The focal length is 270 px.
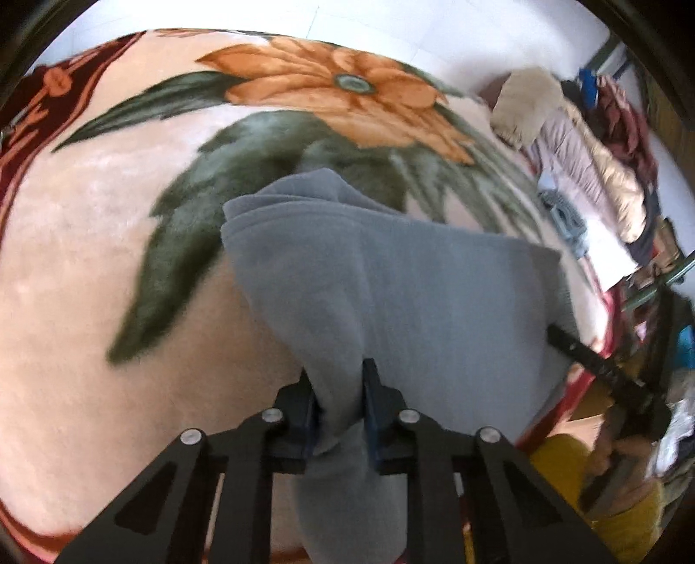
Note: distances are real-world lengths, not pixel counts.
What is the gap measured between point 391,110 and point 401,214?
29.0cm

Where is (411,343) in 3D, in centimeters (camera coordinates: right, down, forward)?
(4.2, 2.6, 14.2)

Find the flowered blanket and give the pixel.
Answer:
(87, 269)

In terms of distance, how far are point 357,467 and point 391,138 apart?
300 mm

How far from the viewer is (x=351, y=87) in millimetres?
336

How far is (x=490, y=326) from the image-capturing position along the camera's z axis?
17.2 centimetres

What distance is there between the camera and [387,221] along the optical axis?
6.10 inches

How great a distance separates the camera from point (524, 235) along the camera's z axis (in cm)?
25.9

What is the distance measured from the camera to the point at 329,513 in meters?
0.095

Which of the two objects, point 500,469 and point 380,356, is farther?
point 380,356

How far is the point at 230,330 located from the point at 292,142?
162 millimetres

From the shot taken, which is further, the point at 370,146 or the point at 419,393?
the point at 370,146

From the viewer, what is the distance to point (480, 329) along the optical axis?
168mm

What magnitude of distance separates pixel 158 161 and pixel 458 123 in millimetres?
540

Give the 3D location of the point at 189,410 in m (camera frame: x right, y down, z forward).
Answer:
(-0.065, 0.051, 0.098)

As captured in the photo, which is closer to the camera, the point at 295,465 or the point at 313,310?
the point at 295,465

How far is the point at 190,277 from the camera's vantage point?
123 mm

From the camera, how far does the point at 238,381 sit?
112 mm
